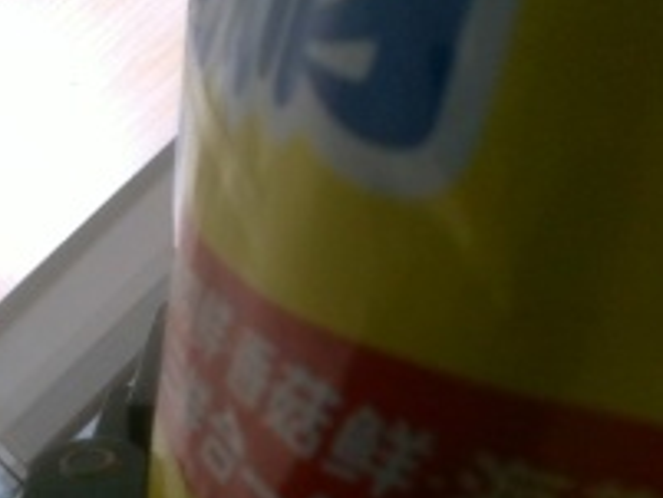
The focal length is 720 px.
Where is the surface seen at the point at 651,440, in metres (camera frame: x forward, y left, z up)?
(0.051, -0.021, -0.013)

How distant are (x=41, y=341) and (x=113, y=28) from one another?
0.68m

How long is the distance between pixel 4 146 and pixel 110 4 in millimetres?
90

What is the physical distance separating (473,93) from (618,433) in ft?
0.08

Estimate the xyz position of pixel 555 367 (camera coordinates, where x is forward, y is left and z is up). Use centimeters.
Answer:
(4.9, -1.5, -0.8)

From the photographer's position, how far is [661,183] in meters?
0.05

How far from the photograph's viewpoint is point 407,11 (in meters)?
0.05

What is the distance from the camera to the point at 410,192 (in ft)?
0.16

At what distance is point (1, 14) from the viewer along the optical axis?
0.29 m

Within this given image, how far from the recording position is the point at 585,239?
0.05 m

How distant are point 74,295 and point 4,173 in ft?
2.04

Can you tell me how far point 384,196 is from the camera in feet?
0.16

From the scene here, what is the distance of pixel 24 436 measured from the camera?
37.25 inches

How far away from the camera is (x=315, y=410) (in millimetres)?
52

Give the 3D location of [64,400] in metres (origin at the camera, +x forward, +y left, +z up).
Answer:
(0.977, 0.383, -0.217)

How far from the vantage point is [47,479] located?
0.08m

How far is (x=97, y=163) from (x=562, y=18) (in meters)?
0.47

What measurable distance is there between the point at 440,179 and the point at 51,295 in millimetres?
976
